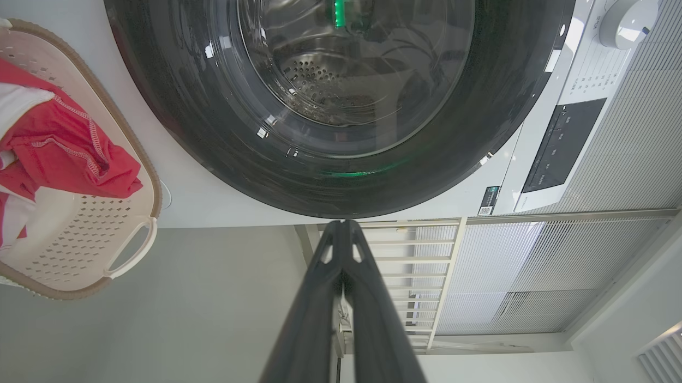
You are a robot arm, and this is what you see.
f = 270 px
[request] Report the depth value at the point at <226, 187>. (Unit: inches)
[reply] 17.6 in
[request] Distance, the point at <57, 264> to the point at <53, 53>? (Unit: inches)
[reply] 11.0 in
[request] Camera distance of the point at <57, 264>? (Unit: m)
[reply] 0.356 m
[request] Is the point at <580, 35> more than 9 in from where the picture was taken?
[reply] Yep
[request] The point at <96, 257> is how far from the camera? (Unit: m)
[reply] 0.378 m
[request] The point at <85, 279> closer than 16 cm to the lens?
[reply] Nope
